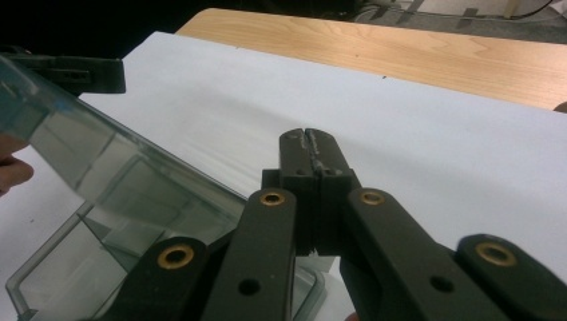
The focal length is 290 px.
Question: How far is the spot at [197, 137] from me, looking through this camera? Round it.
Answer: It's 30 centimetres away.

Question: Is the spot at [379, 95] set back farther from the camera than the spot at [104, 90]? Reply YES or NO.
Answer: YES

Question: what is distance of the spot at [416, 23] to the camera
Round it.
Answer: About 142 centimetres.

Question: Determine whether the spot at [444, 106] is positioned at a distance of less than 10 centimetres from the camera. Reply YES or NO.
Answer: NO

